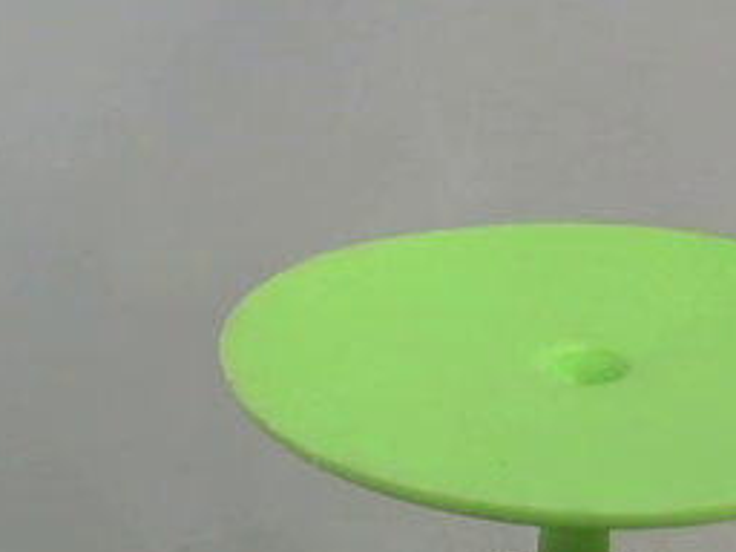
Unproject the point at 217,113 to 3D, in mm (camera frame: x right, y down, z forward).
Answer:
(-41, -44, 339)

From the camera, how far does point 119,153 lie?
337mm

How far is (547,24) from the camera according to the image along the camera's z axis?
0.351m

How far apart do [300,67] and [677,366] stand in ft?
0.796

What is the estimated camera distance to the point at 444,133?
1.179 ft

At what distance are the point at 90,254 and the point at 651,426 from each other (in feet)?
0.887

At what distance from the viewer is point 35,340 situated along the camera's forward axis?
35.7 cm

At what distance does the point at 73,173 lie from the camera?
0.337m

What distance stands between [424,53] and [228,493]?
167 mm

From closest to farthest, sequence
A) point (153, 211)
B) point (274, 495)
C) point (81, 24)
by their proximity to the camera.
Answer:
point (81, 24)
point (153, 211)
point (274, 495)

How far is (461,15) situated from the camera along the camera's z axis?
34.3 cm

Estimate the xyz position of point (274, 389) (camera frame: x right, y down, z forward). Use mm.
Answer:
(-9, 11, 110)

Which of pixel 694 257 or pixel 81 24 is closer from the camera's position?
pixel 694 257

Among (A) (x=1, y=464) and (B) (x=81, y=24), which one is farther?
(A) (x=1, y=464)

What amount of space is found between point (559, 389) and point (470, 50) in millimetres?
253

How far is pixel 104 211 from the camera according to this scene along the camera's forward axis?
0.343 metres

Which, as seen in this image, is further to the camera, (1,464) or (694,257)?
(1,464)

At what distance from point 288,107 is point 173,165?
1.44 inches

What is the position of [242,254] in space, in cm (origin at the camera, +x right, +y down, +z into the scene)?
(-3.7, -0.6, 36.1)

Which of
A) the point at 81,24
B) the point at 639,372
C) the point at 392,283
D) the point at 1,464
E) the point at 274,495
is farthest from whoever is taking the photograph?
the point at 274,495

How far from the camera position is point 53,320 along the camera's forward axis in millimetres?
356

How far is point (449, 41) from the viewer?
34.6cm

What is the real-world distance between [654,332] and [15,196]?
251 mm
